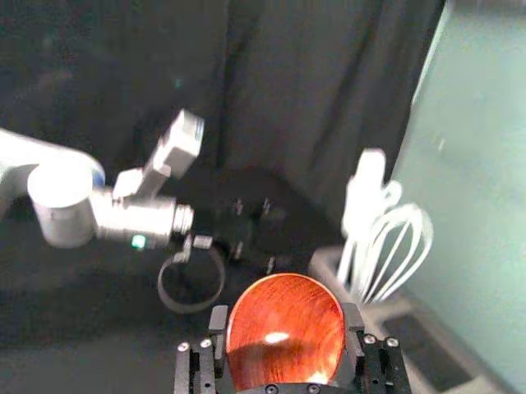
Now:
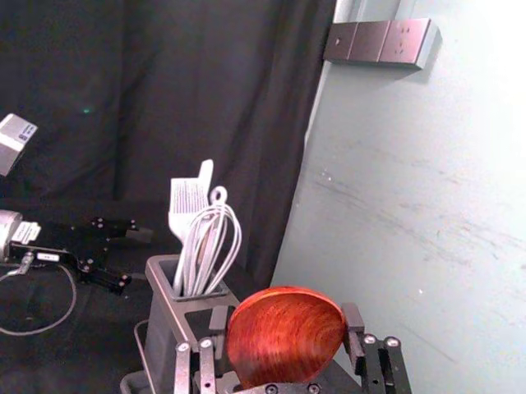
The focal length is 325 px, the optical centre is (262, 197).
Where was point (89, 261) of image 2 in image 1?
[240, 244]
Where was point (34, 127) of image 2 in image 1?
[200, 127]
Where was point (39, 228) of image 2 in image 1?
[192, 214]
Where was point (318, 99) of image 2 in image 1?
[432, 50]
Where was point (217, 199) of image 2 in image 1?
[386, 197]
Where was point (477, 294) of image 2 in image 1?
out of view
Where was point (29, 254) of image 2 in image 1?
[189, 240]
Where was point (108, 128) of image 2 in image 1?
[214, 99]
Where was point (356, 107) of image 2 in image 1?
[485, 58]
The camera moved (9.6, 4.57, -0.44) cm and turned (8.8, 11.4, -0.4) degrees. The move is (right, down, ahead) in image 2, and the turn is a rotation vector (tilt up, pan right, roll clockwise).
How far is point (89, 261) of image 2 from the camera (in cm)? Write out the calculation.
Same point in image 1: (240, 244)
Lens distortion: small
With the camera's turn undone = (240, 244) rotated by (-8.8, -11.4, 0.4) degrees = (171, 299)
Shift in x = 171 - 89 = 82 px
Pixels from centre = 171 - 262 = -91 px
Depth = (focal length * move right - pixels from centre * move ahead) / shift = (325 * 9.6 - (-91) * (-0.44)) / 82 = (3120 - 40.04) / 82 = 3079.96 / 82 = 37.6 cm
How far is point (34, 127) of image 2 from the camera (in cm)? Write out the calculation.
Same point in image 1: (200, 127)
Lens distortion: small
With the camera's turn undone = (200, 127) rotated by (-8.8, -11.4, 0.4) degrees = (132, 175)
Shift in x = 132 - 34 = 98 px
Pixels from centre = 132 - 262 = -130 px
Depth = (focal length * move right - pixels from centre * move ahead) / shift = (325 * 9.6 - (-130) * (-0.44)) / 98 = (3120 - 57.2) / 98 = 3062.8 / 98 = 31.3 cm
